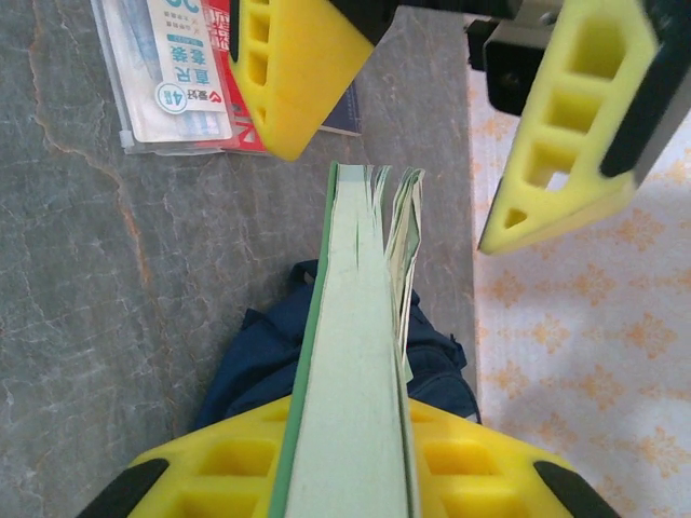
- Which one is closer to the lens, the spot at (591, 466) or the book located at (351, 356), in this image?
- The book located at (351, 356)
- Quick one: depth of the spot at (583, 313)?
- Approx. 60 centimeters
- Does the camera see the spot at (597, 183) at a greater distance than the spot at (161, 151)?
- No
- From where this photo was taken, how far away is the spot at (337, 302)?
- Approx. 8 centimeters
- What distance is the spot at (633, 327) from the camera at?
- Approx. 56 centimeters
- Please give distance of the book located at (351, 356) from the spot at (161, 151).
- Approx. 29 centimeters
